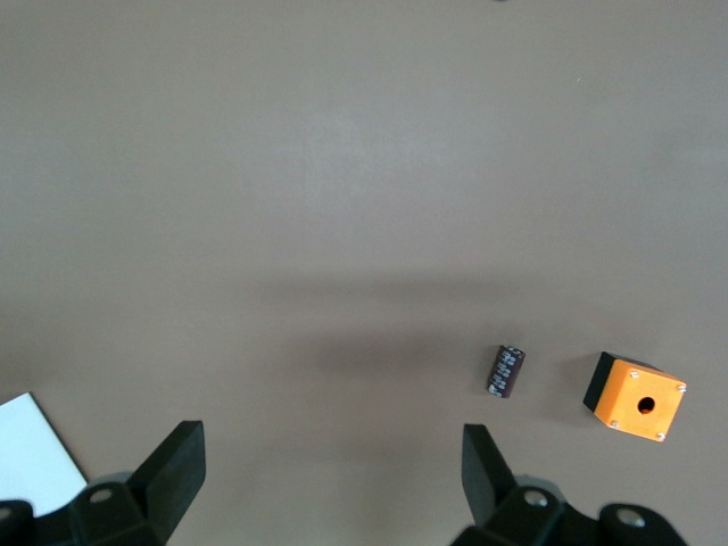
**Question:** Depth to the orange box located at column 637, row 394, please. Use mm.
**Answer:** 513 mm

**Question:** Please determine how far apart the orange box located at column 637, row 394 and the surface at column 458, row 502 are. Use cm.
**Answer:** 27.5 cm

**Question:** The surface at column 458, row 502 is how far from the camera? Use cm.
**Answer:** 60.7 cm

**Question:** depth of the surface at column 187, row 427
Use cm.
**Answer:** 14.3 cm

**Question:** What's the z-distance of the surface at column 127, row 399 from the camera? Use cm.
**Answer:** 59.1 cm

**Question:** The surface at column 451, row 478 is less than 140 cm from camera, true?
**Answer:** yes

